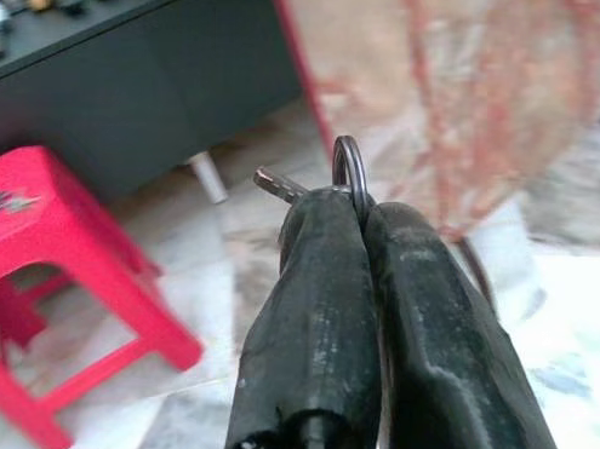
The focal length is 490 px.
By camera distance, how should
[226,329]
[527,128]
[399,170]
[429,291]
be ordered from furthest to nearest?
[226,329], [527,128], [399,170], [429,291]

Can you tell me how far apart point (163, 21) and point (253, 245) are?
54.4cm

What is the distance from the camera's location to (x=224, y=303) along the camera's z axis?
1.11 metres

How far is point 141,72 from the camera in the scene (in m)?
0.98

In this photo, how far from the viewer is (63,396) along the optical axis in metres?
0.90

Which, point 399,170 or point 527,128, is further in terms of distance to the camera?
point 527,128

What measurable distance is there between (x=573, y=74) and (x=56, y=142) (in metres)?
0.94

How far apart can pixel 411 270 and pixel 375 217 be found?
22 mm

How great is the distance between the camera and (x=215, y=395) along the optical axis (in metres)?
0.96

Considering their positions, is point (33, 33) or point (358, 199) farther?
point (33, 33)

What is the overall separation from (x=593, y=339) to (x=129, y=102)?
0.98 m

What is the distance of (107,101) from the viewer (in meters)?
0.98

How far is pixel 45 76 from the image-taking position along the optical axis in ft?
2.96

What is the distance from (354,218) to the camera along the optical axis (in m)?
0.08

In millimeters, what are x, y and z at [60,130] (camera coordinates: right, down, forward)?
(-461, -183, 965)

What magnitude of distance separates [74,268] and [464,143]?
2.066 ft

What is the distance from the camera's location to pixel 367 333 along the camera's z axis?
5.9 cm

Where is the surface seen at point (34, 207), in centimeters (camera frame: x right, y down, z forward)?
(-39.6, -2.6, 75.3)

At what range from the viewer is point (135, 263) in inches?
45.53

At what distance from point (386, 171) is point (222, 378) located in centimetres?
59.4

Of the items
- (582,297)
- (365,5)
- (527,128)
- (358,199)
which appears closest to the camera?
(358,199)

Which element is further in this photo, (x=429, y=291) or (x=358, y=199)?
(x=358, y=199)

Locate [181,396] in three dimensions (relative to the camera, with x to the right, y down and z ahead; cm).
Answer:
(-23.1, 33.5, 97.4)
